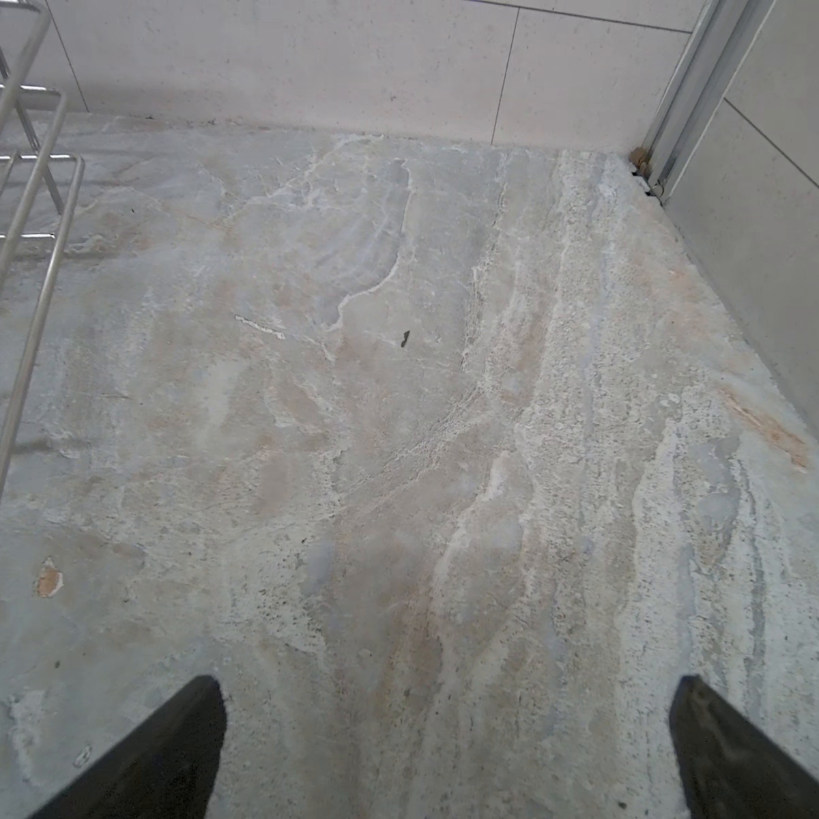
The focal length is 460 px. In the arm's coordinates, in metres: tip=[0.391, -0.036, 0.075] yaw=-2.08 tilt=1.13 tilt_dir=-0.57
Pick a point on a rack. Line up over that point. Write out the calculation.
Rack: at (18, 396)
Spot straight below the gripper: (403, 743)
Gap right in the picture ≈ -0.154 m
Gap up in the picture ≈ 0.105 m
Picture right, in the arm's axes = (cos(yaw), sin(yaw)) = (cos(-2.08), sin(-2.08)) = (-0.487, -0.873)
Picture up, in the arm's axes = (-sin(yaw), cos(yaw)) = (0.873, -0.487)
Move = gap right × picture right + gap up × picture up = -0.154 × (-0.487, -0.873) + 0.105 × (0.873, -0.487) = (0.167, 0.083) m
Target = tip + move = (0.391, -0.036) + (0.167, 0.083) = (0.558, 0.047) m
Distance to move = √(0.167² + 0.083²) = 0.186 m
Lined up before the move (within 0.02 m)? 0.186 ≥ 0.02, so no
